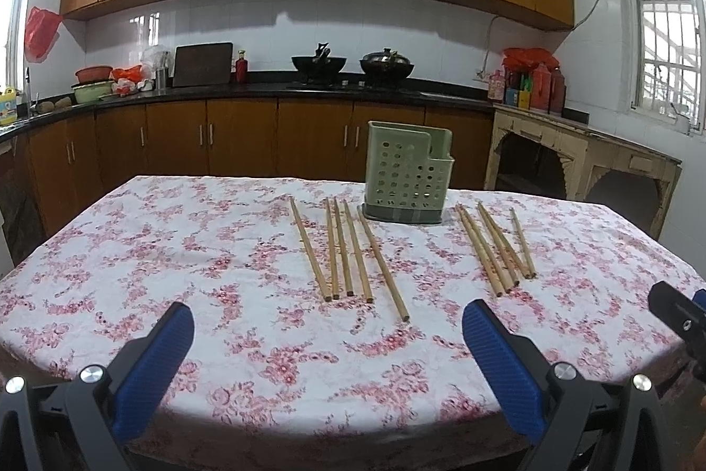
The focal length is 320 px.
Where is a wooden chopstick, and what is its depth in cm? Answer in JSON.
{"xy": [303, 234], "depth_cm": 44.1}
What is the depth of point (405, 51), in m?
1.95
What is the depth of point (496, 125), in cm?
153.4
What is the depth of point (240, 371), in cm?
22.8
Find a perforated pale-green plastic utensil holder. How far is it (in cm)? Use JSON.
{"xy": [408, 160], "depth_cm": 45.7}
